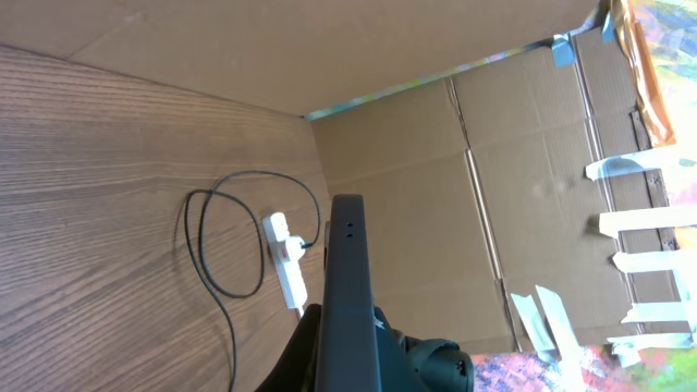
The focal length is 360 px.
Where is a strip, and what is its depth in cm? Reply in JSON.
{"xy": [667, 217], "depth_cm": 87.5}
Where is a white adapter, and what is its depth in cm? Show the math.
Location: (286, 244)
Endpoints: (277, 213), (303, 303)
Span in the image = sqrt((303 - 277)**2 + (303 - 213)**2) = 94 px
Actual span ~ 20.7 cm
Depth = focal length * actual span / span in the image = 360 * 20.7 / 94 = 79.3 cm
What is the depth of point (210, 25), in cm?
45.7
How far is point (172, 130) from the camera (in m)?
0.576
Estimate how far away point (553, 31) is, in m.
0.848
